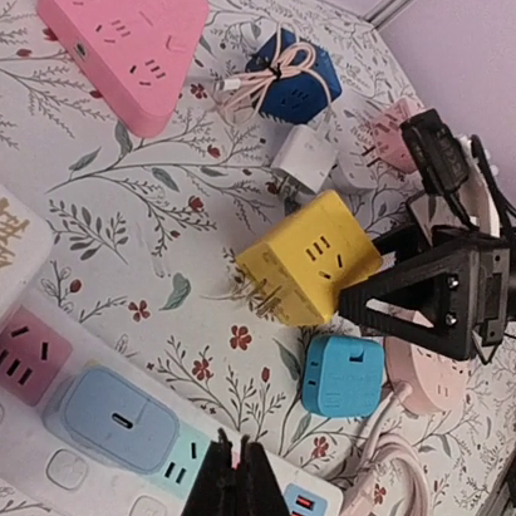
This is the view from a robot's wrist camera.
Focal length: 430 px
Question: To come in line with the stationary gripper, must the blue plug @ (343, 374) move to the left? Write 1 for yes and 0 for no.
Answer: 1

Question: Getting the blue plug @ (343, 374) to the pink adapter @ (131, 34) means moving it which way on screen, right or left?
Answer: left

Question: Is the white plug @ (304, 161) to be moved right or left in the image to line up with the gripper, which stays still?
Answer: left

